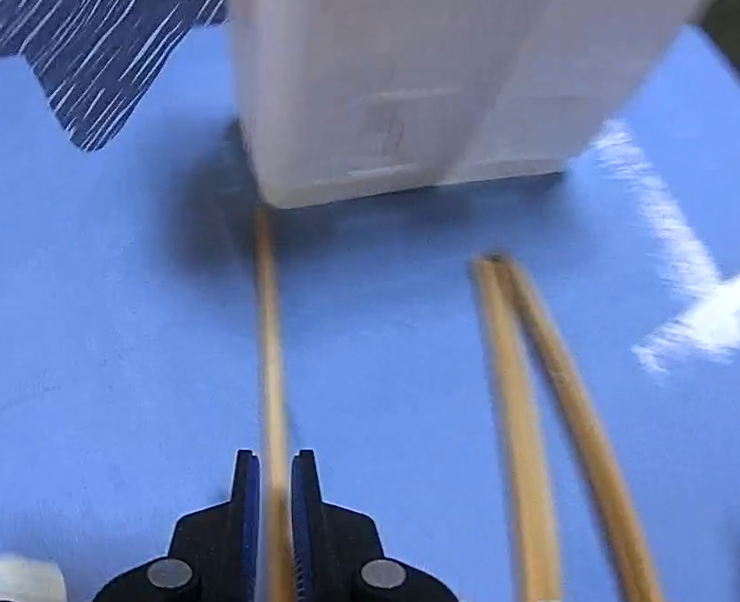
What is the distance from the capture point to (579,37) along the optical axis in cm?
13.4

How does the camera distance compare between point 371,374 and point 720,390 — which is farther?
point 720,390

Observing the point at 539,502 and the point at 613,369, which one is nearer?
the point at 539,502

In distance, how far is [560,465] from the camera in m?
0.174

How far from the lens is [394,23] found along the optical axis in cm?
11.5

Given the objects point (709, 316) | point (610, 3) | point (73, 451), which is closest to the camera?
point (610, 3)

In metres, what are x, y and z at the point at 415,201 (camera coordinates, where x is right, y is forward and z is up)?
(0.018, 0.201, 0.037)

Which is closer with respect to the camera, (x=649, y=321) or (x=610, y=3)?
(x=610, y=3)

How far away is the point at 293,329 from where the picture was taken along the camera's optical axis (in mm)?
173

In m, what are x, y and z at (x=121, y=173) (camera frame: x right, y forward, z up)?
(-0.090, 0.183, 0.048)

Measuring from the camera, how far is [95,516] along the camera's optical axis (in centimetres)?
13.8

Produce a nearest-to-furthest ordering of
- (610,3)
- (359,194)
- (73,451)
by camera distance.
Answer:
1. (610,3)
2. (73,451)
3. (359,194)

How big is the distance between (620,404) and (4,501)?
21.5cm

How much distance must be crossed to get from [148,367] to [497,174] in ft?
0.482

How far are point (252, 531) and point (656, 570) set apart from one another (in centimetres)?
16.1

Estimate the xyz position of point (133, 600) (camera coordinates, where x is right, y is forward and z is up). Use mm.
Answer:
(-33, 65, -44)

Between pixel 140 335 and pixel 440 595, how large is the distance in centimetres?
12.7

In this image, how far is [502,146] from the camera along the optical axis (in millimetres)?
186

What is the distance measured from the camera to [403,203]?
200 mm

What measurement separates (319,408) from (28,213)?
12.7 centimetres

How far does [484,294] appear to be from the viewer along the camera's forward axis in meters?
0.192

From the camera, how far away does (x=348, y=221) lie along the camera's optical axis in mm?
192

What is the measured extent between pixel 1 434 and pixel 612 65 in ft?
0.747
